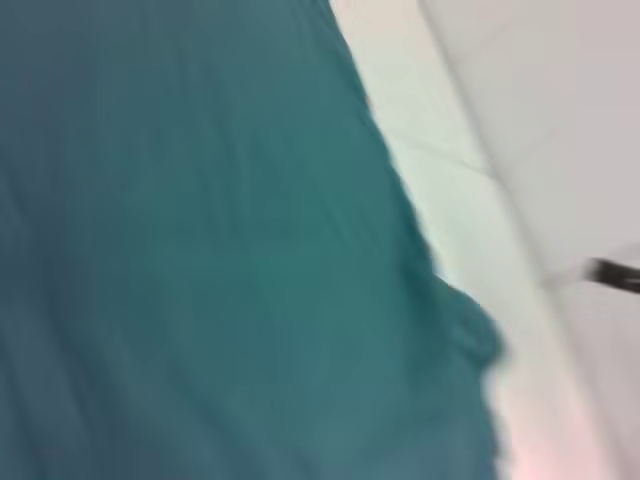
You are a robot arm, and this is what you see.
[request] From this vantage point, how far off is the spot at x=114, y=161 (mm)? Leave out the unit.
[reply] 311
[request] From this vantage point, how far off is the spot at x=377, y=299 (mm)? Leave out the unit.
[reply] 456
[request] From this vantage point, how far off is the spot at x=628, y=204 (mm)? Leave out the unit.
[reply] 773
[request] From this vantage point, how far off is the spot at x=333, y=219 (mm)? Leave out the unit.
[reply] 458
[request] From this vantage point, how far off is the spot at x=226, y=94 (mm)? Leave out the unit.
[reply] 422
[request] From this vantage point, how far off is the spot at x=227, y=161 (mm)? Leave out the unit.
[reply] 386
